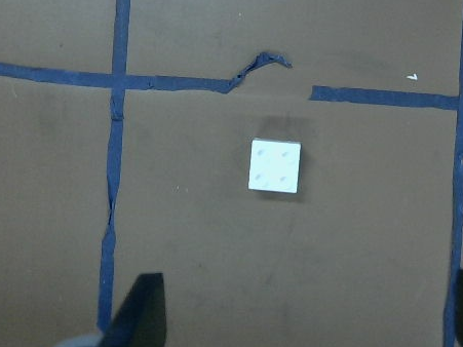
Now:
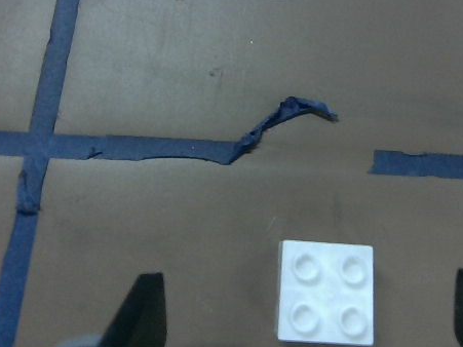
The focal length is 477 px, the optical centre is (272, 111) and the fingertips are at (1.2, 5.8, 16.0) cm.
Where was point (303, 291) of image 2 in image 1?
[261, 166]
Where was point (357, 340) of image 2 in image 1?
[288, 190]
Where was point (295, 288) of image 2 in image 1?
[257, 165]
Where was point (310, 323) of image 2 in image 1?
[264, 182]
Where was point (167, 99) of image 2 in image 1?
[189, 53]
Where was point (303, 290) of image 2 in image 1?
[261, 165]
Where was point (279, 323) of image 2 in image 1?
[249, 181]
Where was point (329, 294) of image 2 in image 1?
[274, 168]
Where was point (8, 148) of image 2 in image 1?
[102, 83]
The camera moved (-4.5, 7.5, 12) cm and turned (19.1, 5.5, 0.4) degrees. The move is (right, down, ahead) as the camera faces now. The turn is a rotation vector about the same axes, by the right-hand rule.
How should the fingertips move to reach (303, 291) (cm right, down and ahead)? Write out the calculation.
Same point in image 1: (261, 166)
Lens distortion: small
Corrected for the turn = (261, 166) rotated by (-19.1, -5.5, -0.4) degrees = (212, 342)
Disparity in x = 212 - 303 = -91 px
Pixels from centre = 212 - 272 = -60 px
Depth = (focal length · move right - pixels from centre · move ahead) / disparity = (477 · (-4.5) - (-60) · 12) / (-91) = (-2146.5 - (-720)) / (-91) = -1426.5 / (-91) = 15.7 cm
Right of the camera = (x - centre x) · depth / focal length = (303 - 272) · 15.7 / 477 = 1.0 cm
Down from the camera = (y - centre y) · depth / focal length = (291 - 111) · 15.7 / 477 = 5.9 cm
From the fingertips = (right, down, depth) - fingertips = (1.0, 5.9, 15.7) - (1.2, 5.8, 16.0) = (-0.2, 0.1, -0.3) cm
Between the fingers? yes
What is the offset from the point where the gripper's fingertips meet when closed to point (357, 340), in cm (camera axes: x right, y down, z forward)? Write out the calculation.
Same point in image 1: (288, 190)
Lens distortion: small
Corrected for the turn = (288, 190) rotated by (-19.1, -5.5, -0.4) degrees = (242, 370)
Disparity in x = 242 - 357 = -115 px
Pixels from centre = 242 - 272 = -30 px
Depth = (focal length · move right - pixels from centre · move ahead) / disparity = (477 · (-4.5) - (-30) · 12) / (-115) = (-2146.5 - (-360)) / (-115) = -1786.5 / (-115) = 15.5 cm
Right of the camera = (x - centre x) · depth / focal length = (357 - 272) · 15.5 / 477 = 2.8 cm
Down from the camera = (y - centre y) · depth / focal length = (340 - 111) · 15.5 / 477 = 7.4 cm
From the fingertips = (right, down, depth) - fingertips = (2.8, 7.4, 15.5) - (1.2, 5.8, 16.0) = (1.6, 1.6, -0.5) cm
Between the fingers? maybe
